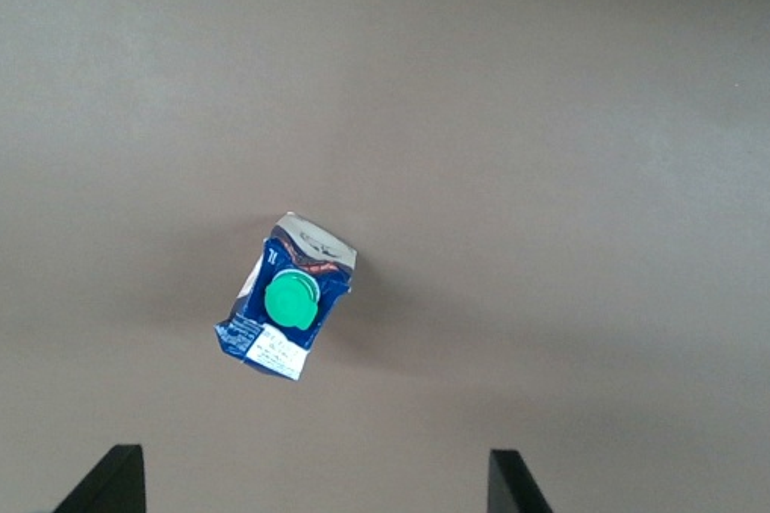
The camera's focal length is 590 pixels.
<question>By how much should the gripper move forward to bring its tips level with the green cap? In mm, please. A rough figure will do. Spell it out.</question>
<answer>one hundred ninety-three millimetres</answer>
<question>lateral/vertical alignment correction for the green cap
In mm, please. A rough figure will do. Spell it out.</question>
<answer>twenty-nine millimetres to the left, then nine millimetres up</answer>
